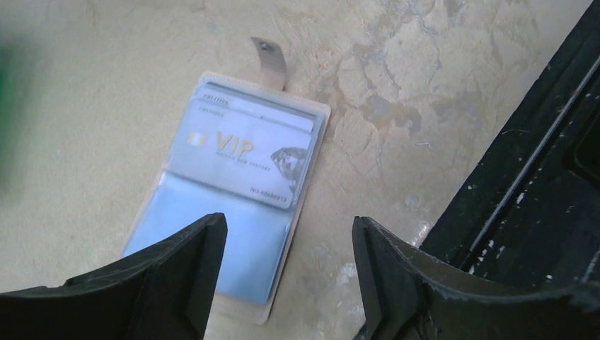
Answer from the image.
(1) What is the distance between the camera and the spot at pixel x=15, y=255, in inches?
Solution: 7.8 in.
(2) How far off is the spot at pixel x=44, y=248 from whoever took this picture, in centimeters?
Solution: 20.0 cm.
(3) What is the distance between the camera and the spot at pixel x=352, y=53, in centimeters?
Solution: 25.1 cm.
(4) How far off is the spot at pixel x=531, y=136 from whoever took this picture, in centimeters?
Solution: 24.2 cm.
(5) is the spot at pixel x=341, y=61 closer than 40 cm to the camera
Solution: Yes.
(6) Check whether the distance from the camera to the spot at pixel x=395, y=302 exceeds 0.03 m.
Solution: Yes.
